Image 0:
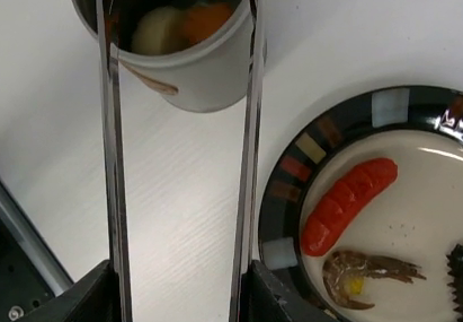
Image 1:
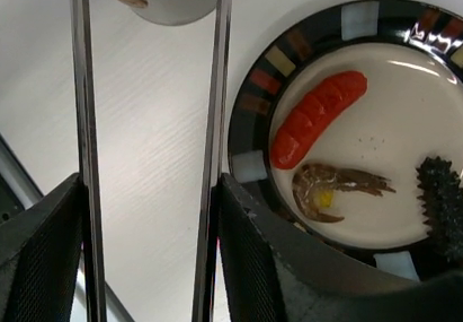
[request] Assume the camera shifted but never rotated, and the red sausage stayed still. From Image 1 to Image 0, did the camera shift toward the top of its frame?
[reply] yes
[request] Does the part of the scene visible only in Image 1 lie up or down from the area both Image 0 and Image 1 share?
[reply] down
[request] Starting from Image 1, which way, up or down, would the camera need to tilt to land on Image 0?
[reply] up
